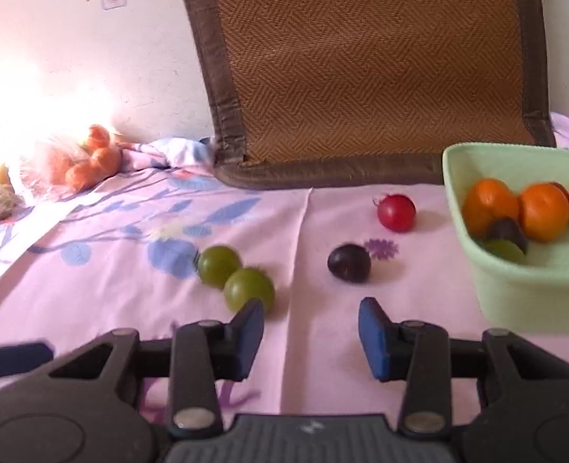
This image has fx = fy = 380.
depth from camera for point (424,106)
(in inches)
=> ~14.9 inches
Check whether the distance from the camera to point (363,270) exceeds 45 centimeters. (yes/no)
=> no
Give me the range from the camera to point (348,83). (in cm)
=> ~38.0 centimeters
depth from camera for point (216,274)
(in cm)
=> ~22.4 centimeters
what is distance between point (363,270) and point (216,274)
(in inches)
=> ~3.3 inches
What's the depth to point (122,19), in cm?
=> ~38.1 centimeters
